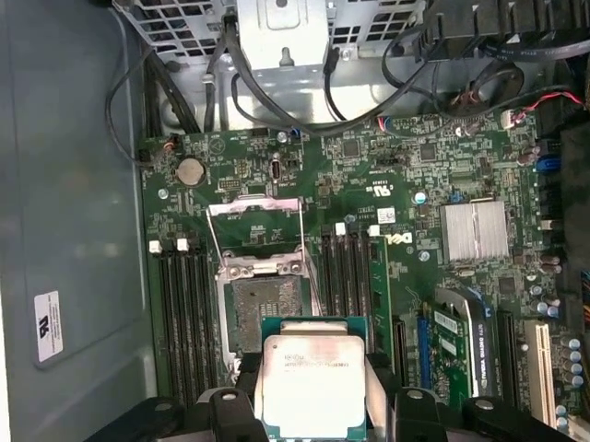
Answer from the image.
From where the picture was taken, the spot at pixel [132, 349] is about 25.2 cm away.
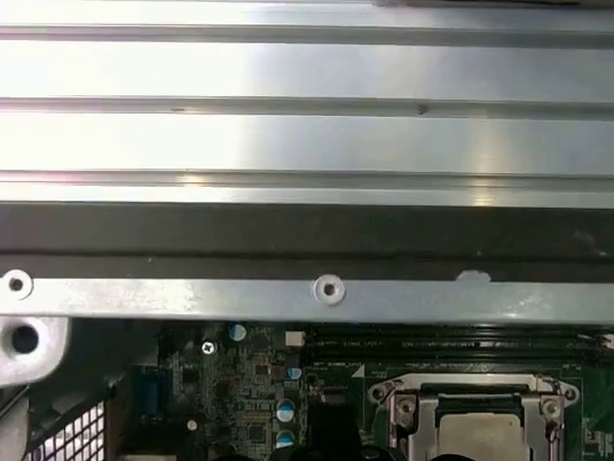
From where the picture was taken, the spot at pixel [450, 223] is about 7.2 cm away.
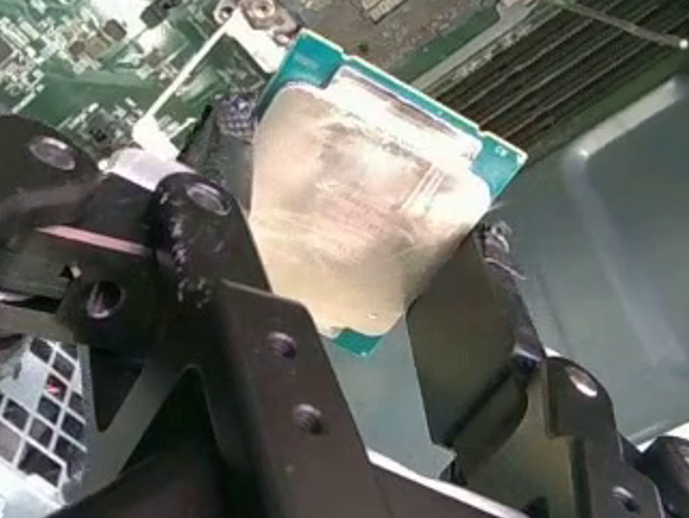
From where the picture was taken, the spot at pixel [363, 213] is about 14.7 cm away.
